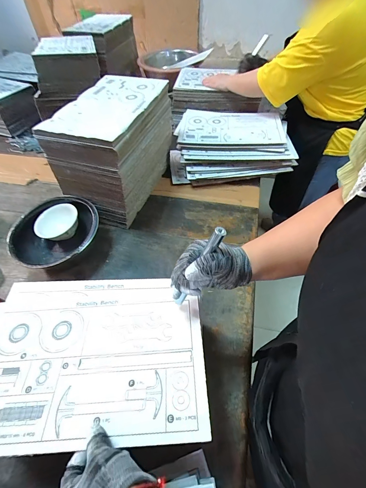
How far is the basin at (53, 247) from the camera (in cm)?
73.2
